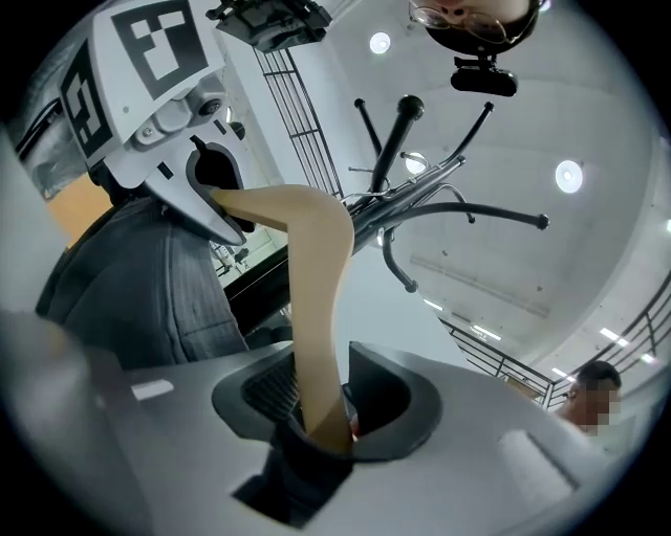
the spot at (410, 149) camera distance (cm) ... 337
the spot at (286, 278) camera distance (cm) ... 15
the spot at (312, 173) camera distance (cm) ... 353
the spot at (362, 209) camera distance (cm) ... 19
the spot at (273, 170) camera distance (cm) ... 329
